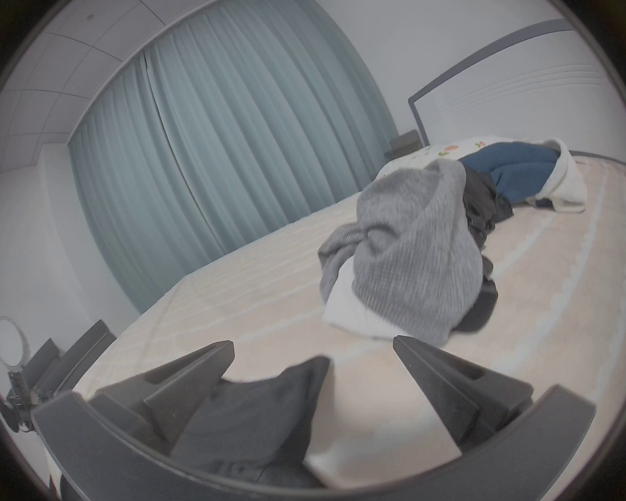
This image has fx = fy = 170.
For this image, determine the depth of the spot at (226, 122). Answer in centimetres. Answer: Depth: 106.7 centimetres.
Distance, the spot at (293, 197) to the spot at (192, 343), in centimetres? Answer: Just about 117.5 centimetres.
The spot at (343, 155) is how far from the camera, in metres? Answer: The depth is 1.245 metres.
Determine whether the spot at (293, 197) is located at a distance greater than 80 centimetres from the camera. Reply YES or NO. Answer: YES
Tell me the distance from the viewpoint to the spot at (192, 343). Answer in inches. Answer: 10.1 inches, roughly.
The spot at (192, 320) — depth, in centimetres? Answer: Approximately 35.4 centimetres.
